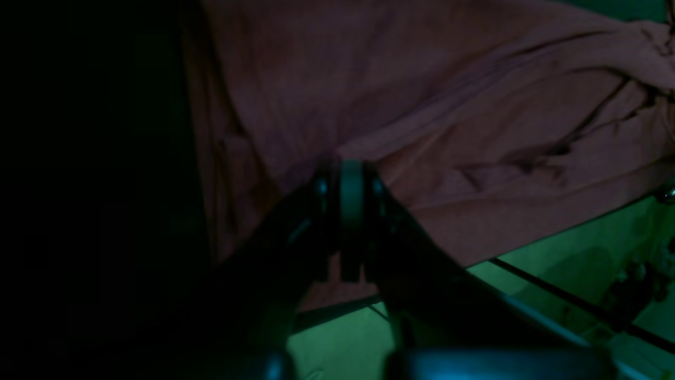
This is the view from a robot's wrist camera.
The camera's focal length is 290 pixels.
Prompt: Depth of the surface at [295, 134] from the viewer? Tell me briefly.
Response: Depth: 153 mm.

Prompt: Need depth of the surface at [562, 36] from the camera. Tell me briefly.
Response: Close to 217 mm.

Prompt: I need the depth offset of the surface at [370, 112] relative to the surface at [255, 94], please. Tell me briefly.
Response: Just about 27 mm.

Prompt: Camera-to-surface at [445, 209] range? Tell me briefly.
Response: Somewhere near 193 mm.

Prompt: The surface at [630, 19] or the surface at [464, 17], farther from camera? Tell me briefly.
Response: The surface at [630, 19] sits farther back.

